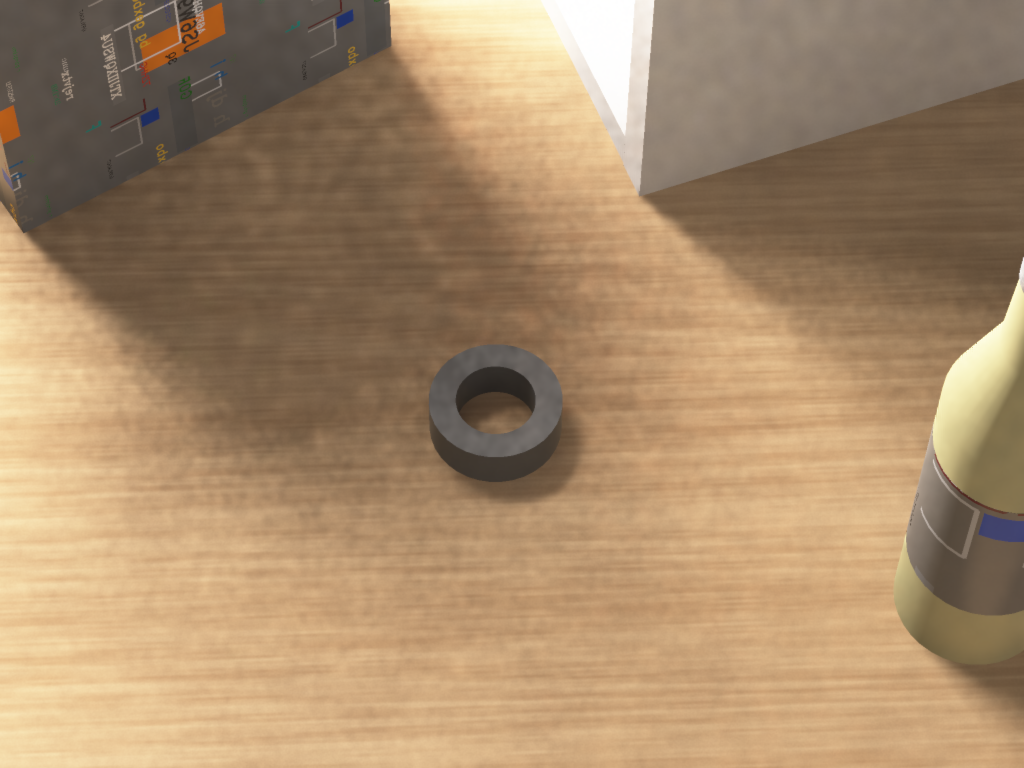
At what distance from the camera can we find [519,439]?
1.110 meters

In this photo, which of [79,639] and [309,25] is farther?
[309,25]

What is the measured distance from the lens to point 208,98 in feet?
3.909

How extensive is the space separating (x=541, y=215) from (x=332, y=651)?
223 mm

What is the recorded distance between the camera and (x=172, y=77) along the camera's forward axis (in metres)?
1.167

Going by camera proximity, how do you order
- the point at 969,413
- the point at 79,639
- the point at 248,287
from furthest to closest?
the point at 248,287 → the point at 79,639 → the point at 969,413

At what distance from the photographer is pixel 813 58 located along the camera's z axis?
1.164m

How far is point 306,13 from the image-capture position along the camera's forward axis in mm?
1188

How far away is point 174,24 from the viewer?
1.142 meters

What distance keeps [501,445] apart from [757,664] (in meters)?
0.132

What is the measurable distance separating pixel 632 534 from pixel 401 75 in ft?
0.822

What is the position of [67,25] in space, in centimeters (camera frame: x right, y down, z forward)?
(-17.4, -14.1, 110.3)

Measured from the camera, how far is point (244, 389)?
3.755 feet

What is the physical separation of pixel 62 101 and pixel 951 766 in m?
0.439

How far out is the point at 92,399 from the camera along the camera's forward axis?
114.1 cm

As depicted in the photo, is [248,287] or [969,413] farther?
[248,287]

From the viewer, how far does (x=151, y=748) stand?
3.468ft

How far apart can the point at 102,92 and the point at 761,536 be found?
0.322m

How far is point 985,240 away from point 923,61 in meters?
0.081

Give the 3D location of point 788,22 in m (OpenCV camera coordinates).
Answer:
(0.112, -0.146, 1.137)

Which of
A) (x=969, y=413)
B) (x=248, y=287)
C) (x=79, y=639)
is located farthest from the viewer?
(x=248, y=287)

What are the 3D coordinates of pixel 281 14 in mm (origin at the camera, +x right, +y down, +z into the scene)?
(-97, -155, 1179)
